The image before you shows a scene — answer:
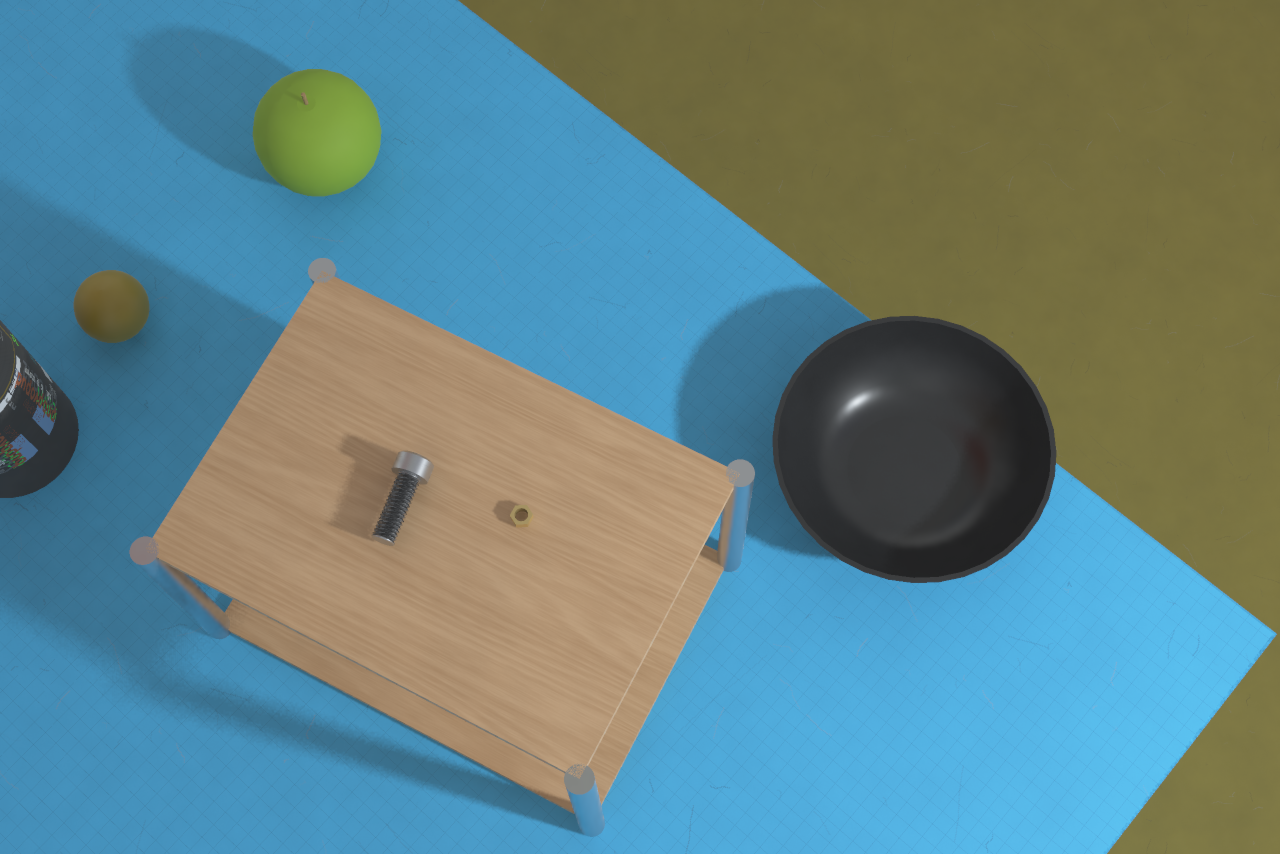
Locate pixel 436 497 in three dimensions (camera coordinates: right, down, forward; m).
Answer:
(-0.098, 0.034, 0.860)

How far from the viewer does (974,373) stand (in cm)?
101.9

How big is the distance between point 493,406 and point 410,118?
304mm

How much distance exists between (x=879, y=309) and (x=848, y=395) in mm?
782

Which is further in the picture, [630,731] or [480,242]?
[480,242]

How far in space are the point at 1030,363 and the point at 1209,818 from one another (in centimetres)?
46.5

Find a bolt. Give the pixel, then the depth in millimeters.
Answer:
(401, 494), 845 millimeters

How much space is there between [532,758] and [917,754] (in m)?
0.210

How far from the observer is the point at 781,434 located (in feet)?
3.252

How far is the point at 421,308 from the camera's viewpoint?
1065 mm

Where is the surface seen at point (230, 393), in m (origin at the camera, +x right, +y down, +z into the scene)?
(-0.241, -0.020, 1.047)

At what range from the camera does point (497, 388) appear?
879mm

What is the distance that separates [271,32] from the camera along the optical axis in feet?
3.710

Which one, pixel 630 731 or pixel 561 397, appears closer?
pixel 561 397

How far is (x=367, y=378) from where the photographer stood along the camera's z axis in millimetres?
882

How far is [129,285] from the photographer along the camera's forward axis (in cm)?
103.2

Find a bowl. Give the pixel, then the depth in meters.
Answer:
[914,449], 1.026 meters

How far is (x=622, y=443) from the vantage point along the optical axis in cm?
86.9

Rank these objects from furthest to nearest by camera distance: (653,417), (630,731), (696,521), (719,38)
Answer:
(719,38), (653,417), (630,731), (696,521)
